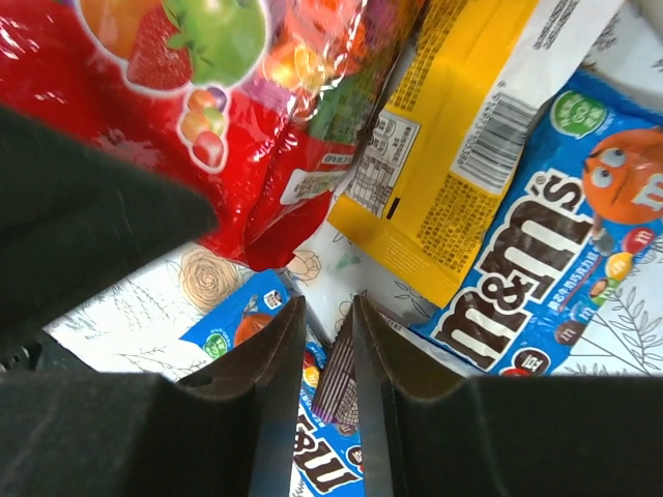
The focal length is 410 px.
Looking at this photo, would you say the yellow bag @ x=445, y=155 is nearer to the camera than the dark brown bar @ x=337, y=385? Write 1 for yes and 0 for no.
1
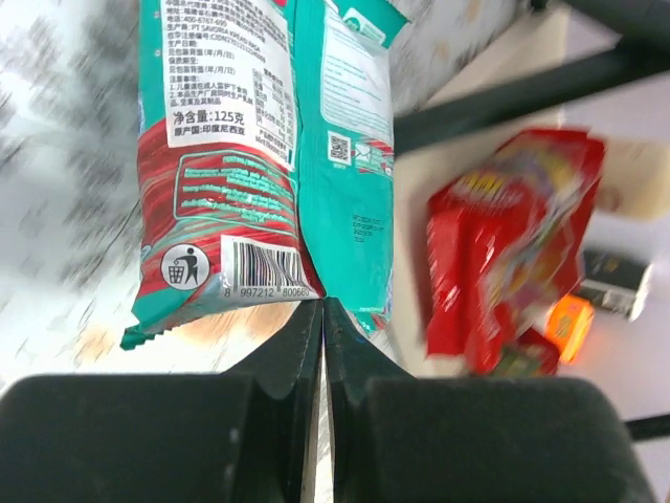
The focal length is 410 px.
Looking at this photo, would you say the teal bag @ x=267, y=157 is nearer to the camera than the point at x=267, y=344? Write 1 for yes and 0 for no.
0
